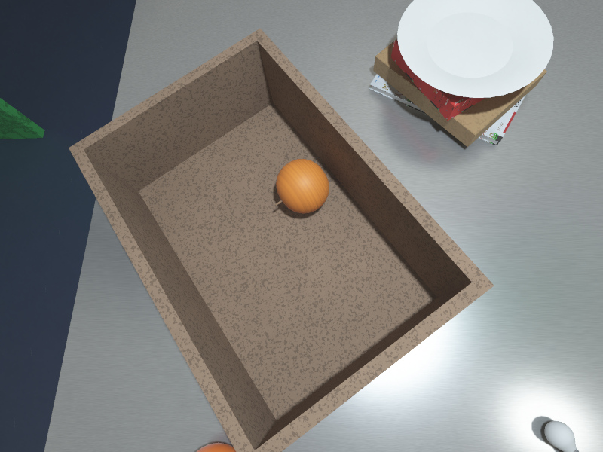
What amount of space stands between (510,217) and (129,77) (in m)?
0.599

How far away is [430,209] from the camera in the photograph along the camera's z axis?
0.468 meters

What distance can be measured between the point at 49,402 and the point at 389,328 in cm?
115.0

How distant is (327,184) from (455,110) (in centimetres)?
18.2

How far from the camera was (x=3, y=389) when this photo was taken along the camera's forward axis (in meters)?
1.102

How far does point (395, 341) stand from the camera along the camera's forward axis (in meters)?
0.312

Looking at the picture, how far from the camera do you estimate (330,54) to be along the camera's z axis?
558 millimetres

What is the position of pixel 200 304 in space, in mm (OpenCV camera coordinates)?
(-120, 94, 430)

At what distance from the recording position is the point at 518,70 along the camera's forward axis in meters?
0.425

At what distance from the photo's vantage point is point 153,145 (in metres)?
0.460

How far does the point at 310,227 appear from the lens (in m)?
0.473

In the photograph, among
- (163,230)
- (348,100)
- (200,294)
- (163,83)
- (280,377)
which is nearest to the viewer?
(280,377)

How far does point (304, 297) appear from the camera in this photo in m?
0.446

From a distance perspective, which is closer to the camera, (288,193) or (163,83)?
(288,193)

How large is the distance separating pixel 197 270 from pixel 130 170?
15.6 centimetres

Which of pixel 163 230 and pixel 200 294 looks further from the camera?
pixel 163 230

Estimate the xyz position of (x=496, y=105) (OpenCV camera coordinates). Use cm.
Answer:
(24.8, -15.3, 46.0)
